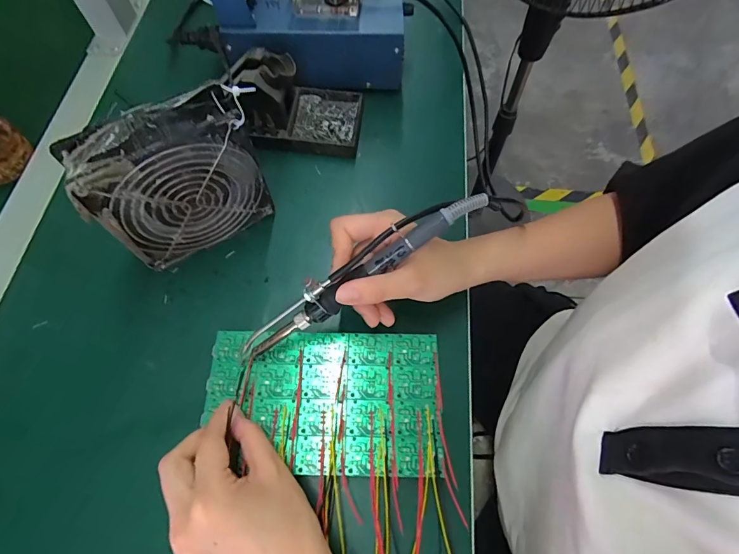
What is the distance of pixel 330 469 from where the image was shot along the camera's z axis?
27.9 cm

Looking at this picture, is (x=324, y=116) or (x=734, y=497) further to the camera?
(x=324, y=116)

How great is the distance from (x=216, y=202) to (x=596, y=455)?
1.017ft

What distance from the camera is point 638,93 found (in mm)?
1555

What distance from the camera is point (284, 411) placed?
294 millimetres

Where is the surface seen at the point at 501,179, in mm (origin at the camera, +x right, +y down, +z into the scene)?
(439, -325, 1331)

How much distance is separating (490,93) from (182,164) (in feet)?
4.976

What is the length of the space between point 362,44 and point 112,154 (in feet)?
0.850

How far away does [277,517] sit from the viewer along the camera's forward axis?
229 millimetres

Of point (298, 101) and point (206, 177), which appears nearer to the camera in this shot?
point (206, 177)

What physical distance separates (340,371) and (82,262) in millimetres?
299

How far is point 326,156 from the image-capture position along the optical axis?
0.407 meters

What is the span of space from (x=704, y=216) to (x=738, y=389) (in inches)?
4.54

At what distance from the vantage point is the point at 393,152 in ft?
1.407

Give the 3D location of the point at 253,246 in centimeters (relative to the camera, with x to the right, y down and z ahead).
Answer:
(-10.6, -2.7, 36.3)

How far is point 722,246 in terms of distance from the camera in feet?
0.676

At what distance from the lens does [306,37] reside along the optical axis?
386 mm

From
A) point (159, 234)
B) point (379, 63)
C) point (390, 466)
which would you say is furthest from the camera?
point (379, 63)

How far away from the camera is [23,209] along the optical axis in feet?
1.258

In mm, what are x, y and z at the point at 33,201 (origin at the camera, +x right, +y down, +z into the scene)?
(-325, -73, 386)

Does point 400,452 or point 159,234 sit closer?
point 400,452

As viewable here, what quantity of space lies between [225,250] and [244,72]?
0.161 meters

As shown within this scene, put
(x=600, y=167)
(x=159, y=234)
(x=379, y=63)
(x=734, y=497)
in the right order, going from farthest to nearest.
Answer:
(x=600, y=167) > (x=379, y=63) > (x=159, y=234) > (x=734, y=497)
